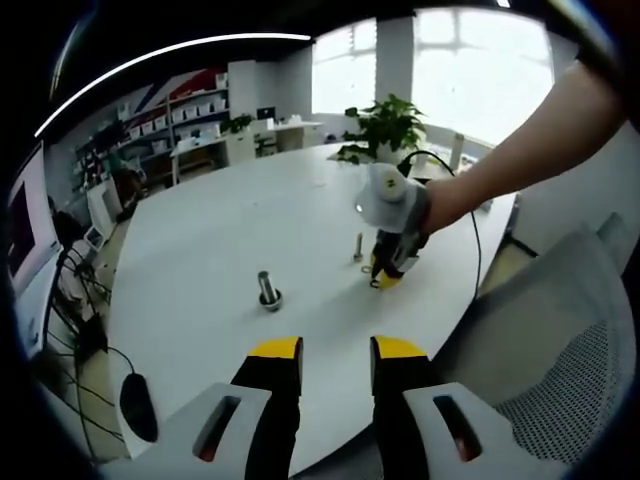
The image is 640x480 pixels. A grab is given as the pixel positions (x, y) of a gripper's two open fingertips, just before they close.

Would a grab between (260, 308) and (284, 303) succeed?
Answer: No

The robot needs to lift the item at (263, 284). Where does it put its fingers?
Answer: [[249, 286], [286, 294]]

